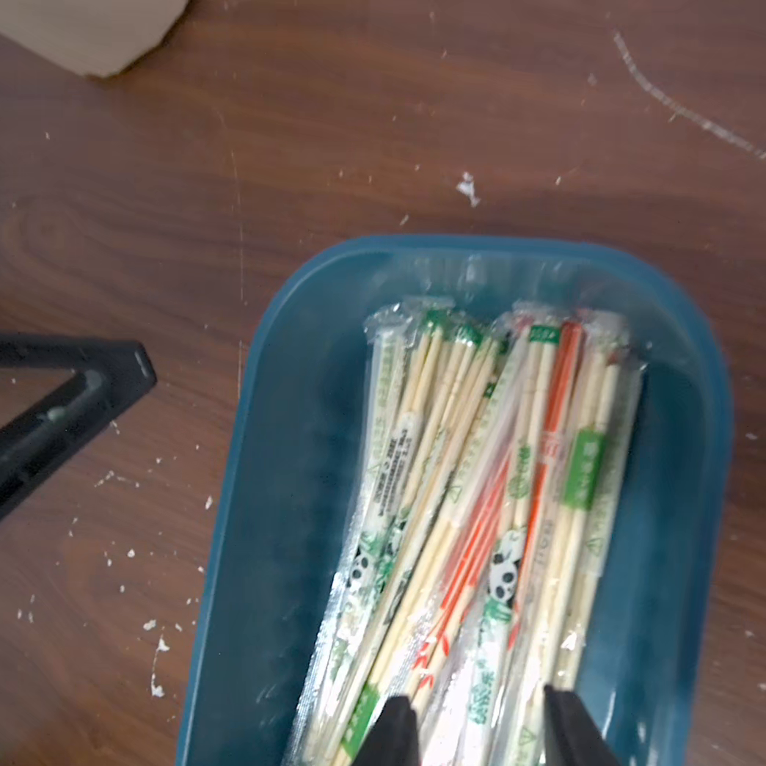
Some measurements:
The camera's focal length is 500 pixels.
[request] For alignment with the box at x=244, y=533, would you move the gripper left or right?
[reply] left
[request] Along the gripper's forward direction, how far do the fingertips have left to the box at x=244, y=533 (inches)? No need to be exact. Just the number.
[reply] 4
